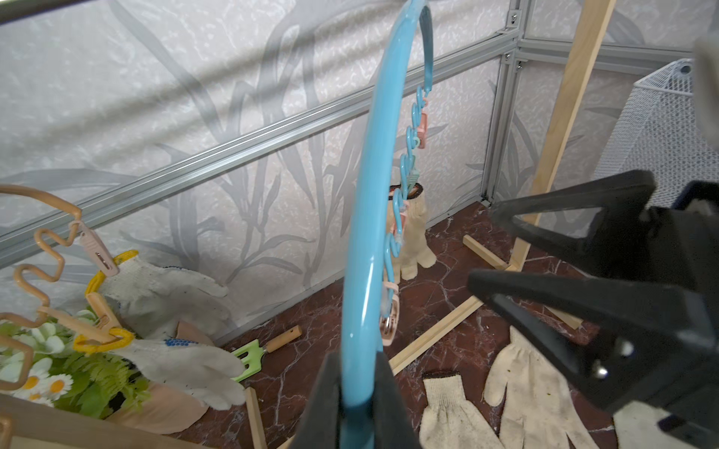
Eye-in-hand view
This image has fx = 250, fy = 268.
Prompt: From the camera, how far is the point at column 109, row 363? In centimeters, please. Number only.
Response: 32.0

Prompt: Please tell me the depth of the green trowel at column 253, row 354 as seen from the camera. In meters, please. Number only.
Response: 0.564

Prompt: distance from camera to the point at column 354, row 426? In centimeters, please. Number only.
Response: 6.9

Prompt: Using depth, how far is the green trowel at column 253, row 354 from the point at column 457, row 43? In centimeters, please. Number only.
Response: 75.2

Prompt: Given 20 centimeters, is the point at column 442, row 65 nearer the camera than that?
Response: Nope

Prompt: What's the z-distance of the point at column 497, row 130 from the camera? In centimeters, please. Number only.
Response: 65.7

